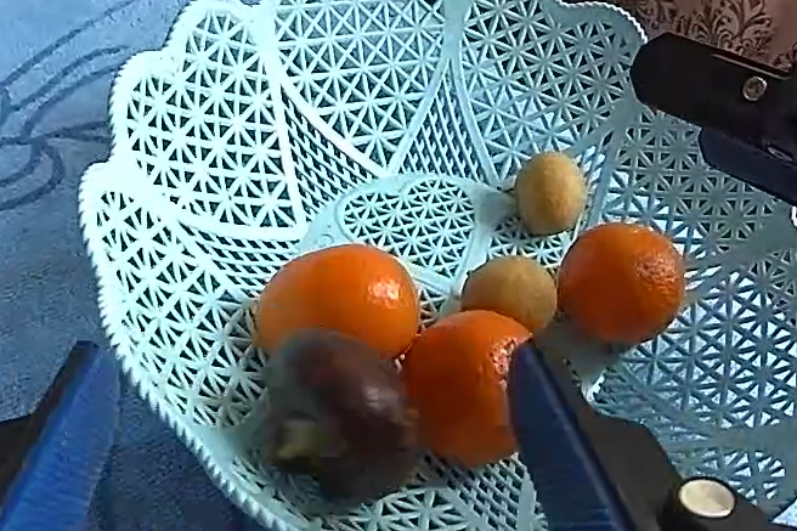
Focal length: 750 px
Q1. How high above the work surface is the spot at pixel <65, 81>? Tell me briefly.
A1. Its height is 0.0 cm.

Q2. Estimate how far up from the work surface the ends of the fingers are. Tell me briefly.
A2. The drop is 6.2 cm.

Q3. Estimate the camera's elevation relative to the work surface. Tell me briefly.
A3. It's 17.8 cm up.

